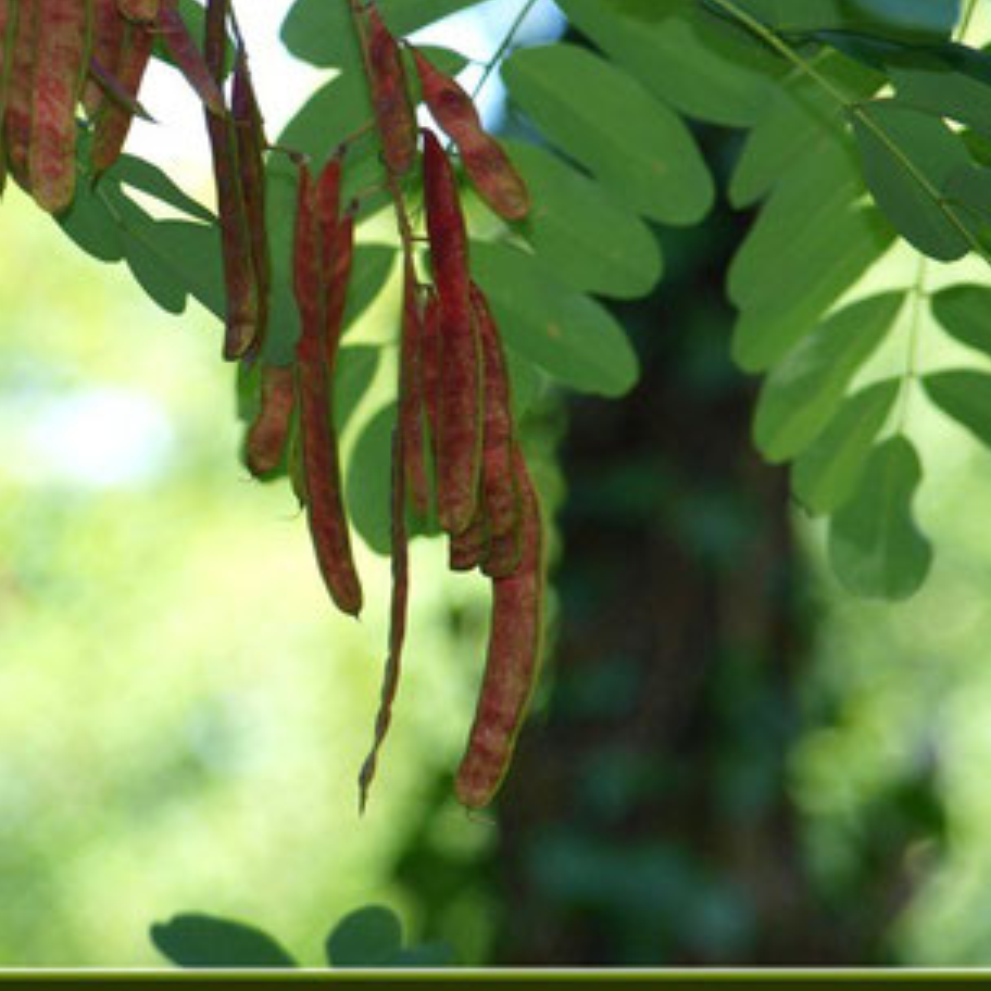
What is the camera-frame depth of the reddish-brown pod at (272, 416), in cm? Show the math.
Edge pixels: (280, 365), (259, 481)
Physical size across the line of sight ~ 2.4 cm
Apparent size = sqrt((280 - 259)**2 + (481 - 365)**2) = 118 px
Focal length ~ 7590 px
Distance = focal length * physical size / apparent size = 7590 * 2.4 / 118 = 154.4 cm
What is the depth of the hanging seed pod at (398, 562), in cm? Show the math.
Edge pixels: (412, 253), (366, 807)
Physical size across the line of sight ~ 11.0 cm
Apparent size = sqrt((412 - 366)**2 + (807 - 253)**2) = 556 px
Distance = focal length * physical size / apparent size = 7590 * 11.0 / 556 = 150.2 cm
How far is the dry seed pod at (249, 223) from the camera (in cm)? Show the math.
Edge pixels: (241, 45), (240, 362)
Physical size across the line of sight ~ 6.3 cm
Apparent size = sqrt((241 - 240)**2 + (362 - 45)**2) = 317 px
Distance = focal length * physical size / apparent size = 7590 * 6.3 / 317 = 150.8 cm
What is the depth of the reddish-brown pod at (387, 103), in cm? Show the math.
Edge pixels: (372, 5), (402, 178)
Physical size across the line of sight ~ 3.5 cm
Apparent size = sqrt((402 - 372)**2 + (178 - 5)**2) = 176 px
Distance = focal length * physical size / apparent size = 7590 * 3.5 / 176 = 150.9 cm
